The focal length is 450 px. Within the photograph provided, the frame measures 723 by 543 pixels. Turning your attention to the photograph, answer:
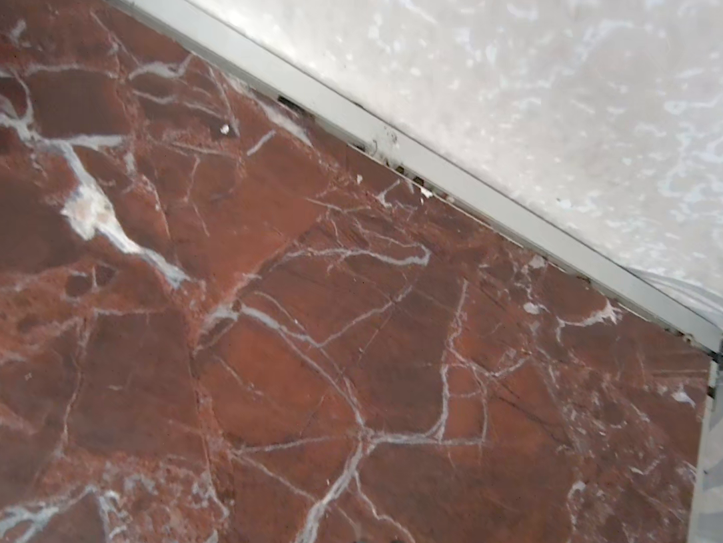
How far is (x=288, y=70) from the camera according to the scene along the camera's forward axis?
0.297 m

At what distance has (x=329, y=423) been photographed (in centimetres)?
24.5

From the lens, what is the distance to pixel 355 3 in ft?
0.824

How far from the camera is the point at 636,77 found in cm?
22.9

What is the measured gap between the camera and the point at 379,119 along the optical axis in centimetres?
31.4

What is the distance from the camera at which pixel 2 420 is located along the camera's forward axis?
20.0 cm

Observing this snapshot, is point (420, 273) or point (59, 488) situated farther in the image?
point (420, 273)

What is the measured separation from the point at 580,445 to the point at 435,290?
144 millimetres

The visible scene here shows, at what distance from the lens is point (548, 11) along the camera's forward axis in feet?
0.715

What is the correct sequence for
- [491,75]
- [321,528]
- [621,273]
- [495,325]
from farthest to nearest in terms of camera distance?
[621,273], [495,325], [491,75], [321,528]

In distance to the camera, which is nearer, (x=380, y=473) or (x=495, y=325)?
(x=380, y=473)

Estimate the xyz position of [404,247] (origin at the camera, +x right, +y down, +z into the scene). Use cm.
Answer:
(2.7, -1.3, 28.2)

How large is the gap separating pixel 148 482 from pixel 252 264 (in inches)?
4.43

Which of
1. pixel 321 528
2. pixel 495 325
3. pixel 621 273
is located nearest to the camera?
pixel 321 528

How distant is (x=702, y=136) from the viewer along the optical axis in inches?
9.58

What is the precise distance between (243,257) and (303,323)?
47 millimetres

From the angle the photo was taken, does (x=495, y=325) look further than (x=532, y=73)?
Yes

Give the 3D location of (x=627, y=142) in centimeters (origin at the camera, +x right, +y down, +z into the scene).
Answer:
(15.6, -7.0, 26.4)

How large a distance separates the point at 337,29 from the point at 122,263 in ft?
0.557

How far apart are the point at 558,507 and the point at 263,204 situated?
0.844 ft

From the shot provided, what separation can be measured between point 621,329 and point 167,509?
315mm

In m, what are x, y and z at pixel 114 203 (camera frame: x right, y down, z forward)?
(-0.124, -0.031, 0.233)

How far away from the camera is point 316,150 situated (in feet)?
0.901
